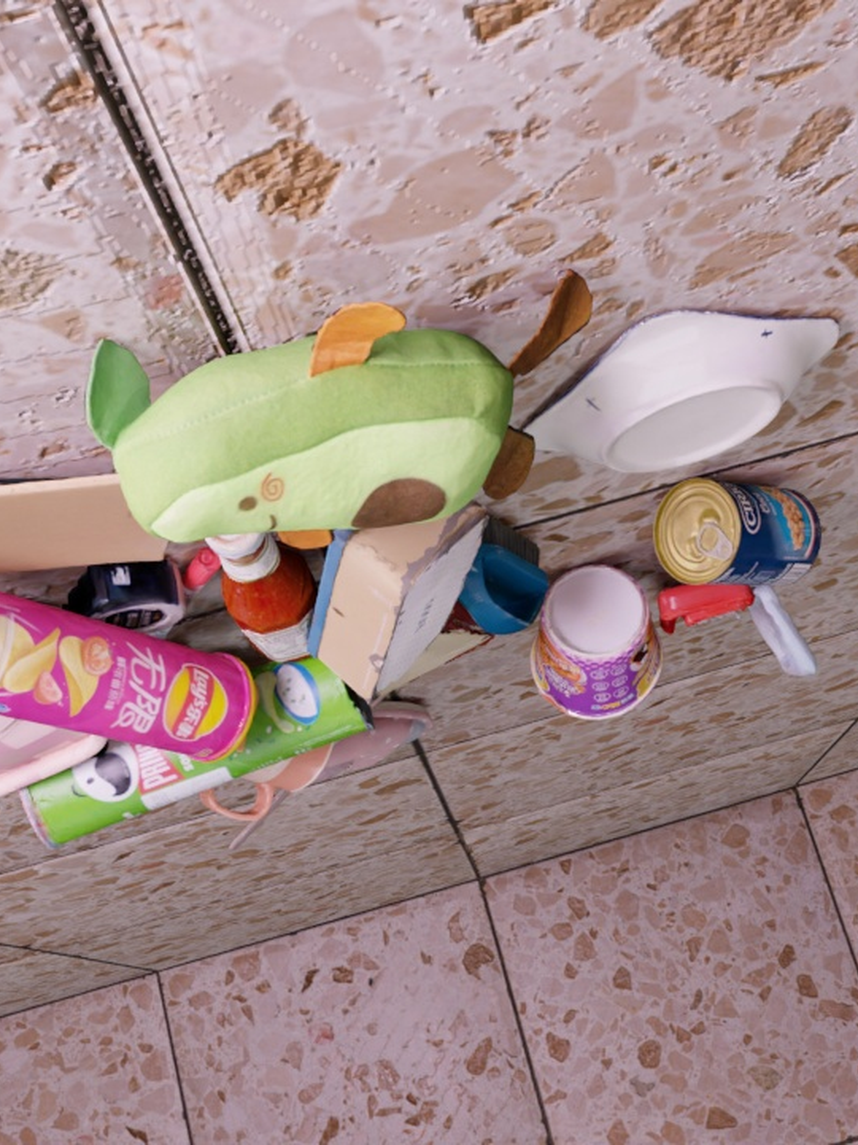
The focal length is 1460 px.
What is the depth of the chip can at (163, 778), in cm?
100.8
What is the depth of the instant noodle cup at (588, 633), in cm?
117.8
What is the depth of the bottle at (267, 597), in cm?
90.1
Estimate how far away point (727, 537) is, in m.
1.03
